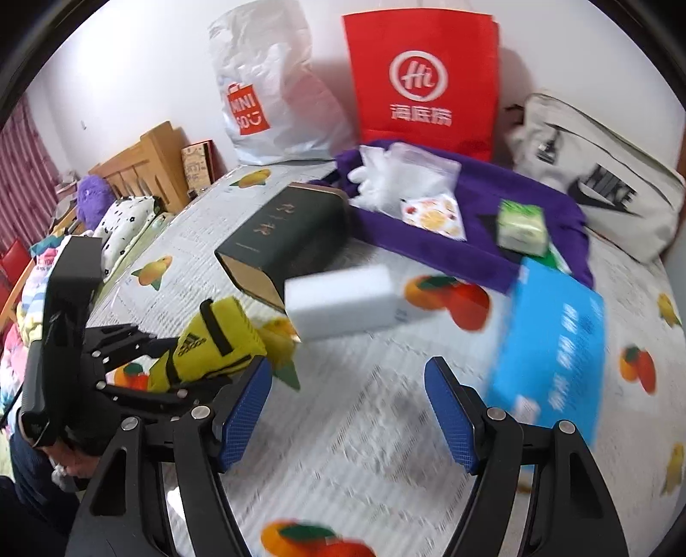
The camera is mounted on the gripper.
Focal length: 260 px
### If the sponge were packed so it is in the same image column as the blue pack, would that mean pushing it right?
yes

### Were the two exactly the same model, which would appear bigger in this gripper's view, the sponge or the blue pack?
the blue pack

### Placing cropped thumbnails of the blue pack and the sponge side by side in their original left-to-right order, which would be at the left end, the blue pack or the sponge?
the sponge

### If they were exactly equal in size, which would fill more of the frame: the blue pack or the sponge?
the blue pack

